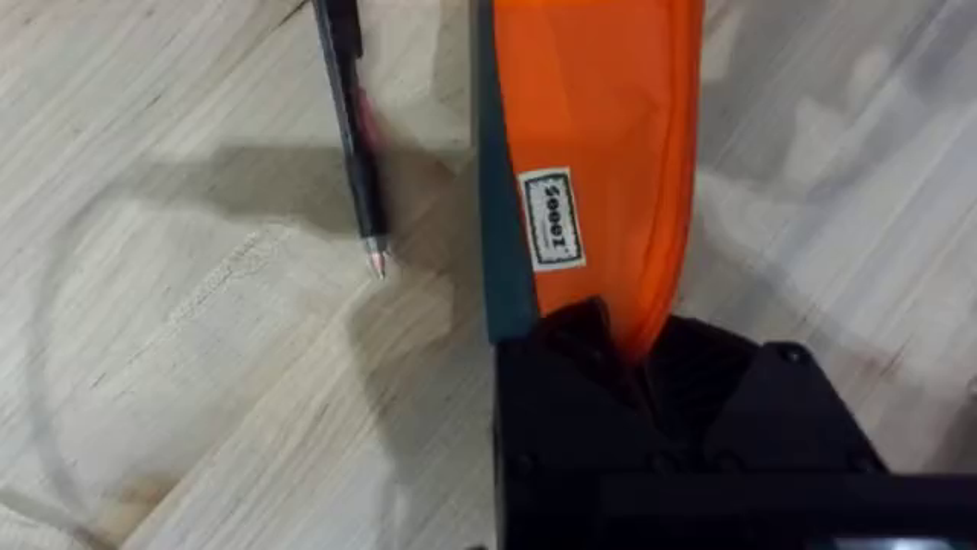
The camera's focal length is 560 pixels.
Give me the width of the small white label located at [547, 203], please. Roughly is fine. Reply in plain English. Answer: It's about 2 centimetres across.
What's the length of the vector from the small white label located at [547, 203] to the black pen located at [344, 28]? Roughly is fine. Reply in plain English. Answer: Best guess: 11 centimetres.
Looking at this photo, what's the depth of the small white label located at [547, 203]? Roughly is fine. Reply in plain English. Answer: Looks like 19 centimetres.
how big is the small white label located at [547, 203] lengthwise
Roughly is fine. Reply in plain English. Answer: 3 centimetres, roughly.
